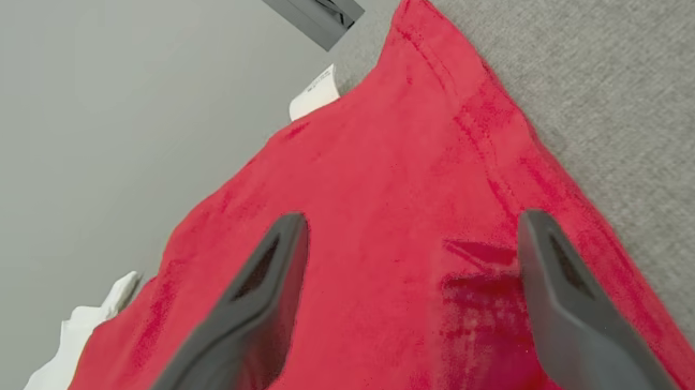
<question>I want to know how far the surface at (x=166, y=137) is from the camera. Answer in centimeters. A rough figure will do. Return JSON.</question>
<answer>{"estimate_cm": 69}</answer>
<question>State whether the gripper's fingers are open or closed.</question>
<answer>Open</answer>
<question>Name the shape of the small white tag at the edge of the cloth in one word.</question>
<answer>Rectangular</answer>
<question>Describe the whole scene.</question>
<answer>A large piece of red fabric with a small white tag at its edge lies spread across a grey surface. Two dark gripper fingers reach in from the bottom of the view, and some white material is visible at the lower left. A plain grey area fills the upper left.</answer>
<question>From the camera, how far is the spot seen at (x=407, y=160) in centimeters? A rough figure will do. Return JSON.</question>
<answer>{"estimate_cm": 19}</answer>
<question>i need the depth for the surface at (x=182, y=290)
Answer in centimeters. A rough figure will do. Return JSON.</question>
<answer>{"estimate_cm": 27}</answer>
